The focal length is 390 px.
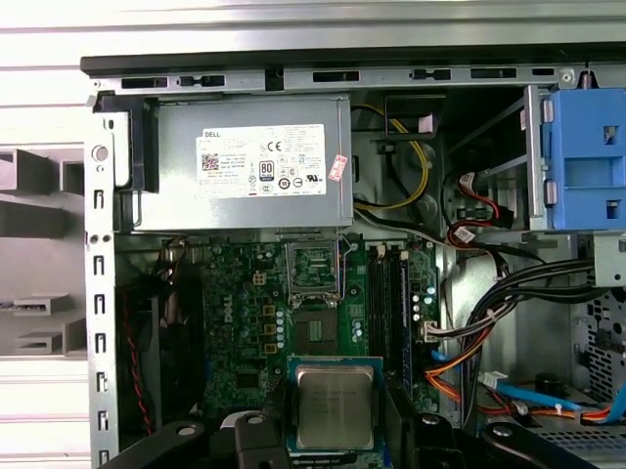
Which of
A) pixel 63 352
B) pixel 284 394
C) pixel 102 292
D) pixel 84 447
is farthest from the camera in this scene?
pixel 84 447

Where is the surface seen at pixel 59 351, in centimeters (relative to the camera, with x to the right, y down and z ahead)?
(-24.7, 10.9, 37.2)

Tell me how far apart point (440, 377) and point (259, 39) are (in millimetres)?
373

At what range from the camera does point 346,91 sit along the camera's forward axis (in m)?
0.229

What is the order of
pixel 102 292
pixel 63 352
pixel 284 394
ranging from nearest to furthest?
pixel 284 394
pixel 102 292
pixel 63 352

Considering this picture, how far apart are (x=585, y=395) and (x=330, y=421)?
0.360 m

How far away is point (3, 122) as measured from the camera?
39.5 centimetres

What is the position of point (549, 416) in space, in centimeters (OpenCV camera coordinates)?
(19.2, 14.5, 31.2)

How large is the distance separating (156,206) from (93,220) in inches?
1.38

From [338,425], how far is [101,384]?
5.80 inches

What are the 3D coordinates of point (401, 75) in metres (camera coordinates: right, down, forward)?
(0.051, -0.095, 0.223)

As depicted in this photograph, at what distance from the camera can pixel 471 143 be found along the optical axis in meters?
0.328

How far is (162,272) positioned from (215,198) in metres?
0.105

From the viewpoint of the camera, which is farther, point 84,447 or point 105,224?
point 84,447

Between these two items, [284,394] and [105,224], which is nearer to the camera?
[284,394]

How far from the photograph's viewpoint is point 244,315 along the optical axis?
36.7 cm

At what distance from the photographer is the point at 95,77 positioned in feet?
0.735

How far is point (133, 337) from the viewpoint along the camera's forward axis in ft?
0.751

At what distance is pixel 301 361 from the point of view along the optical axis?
0.499 ft

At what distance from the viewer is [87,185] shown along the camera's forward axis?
0.221 metres

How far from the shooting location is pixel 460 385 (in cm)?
32.5

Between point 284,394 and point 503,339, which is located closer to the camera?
point 284,394

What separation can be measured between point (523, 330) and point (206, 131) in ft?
1.170
